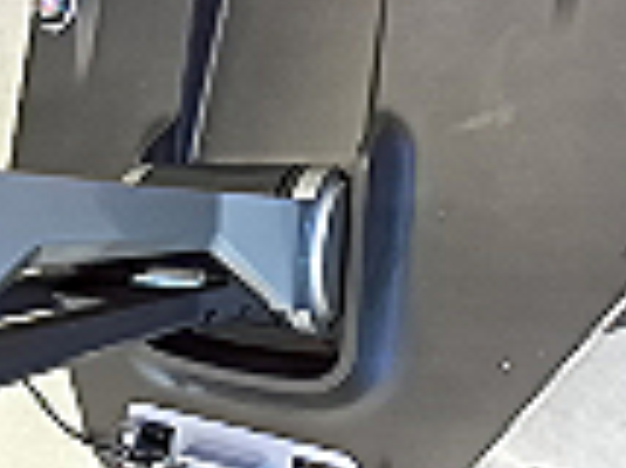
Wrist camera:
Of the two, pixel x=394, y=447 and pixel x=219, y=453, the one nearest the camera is pixel x=394, y=447.
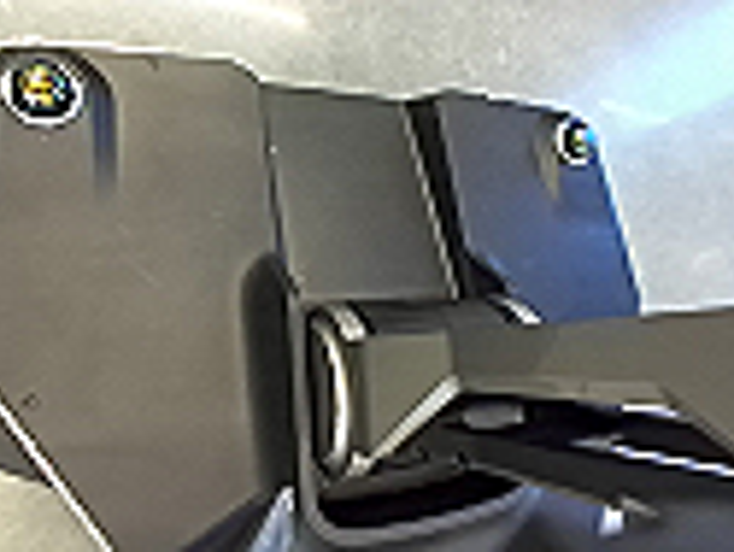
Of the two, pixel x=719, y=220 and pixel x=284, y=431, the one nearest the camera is pixel x=284, y=431.
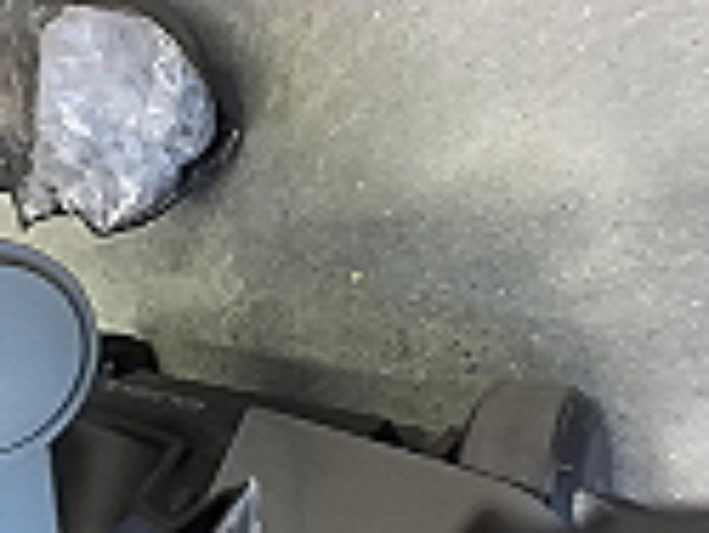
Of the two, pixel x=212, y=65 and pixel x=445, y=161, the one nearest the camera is pixel x=445, y=161.
